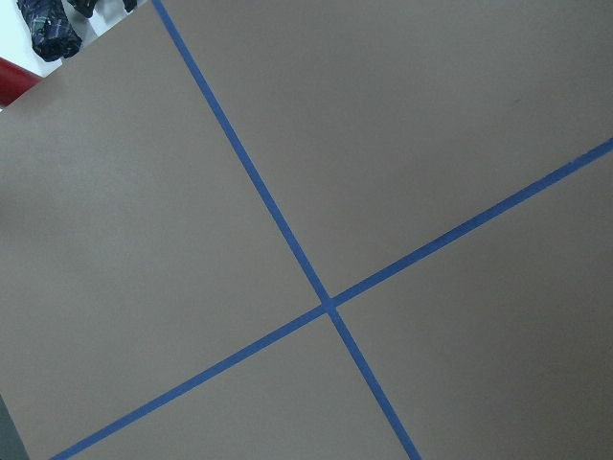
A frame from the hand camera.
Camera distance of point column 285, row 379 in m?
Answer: Roughly 0.464 m
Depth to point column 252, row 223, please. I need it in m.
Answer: Roughly 0.477 m
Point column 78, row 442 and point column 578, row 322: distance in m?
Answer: Roughly 0.547 m
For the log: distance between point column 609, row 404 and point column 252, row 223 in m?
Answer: Roughly 0.380 m
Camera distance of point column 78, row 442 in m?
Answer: Roughly 0.510 m
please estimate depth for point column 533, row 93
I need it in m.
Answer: Roughly 0.424 m
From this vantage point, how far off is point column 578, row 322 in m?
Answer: Roughly 0.410 m
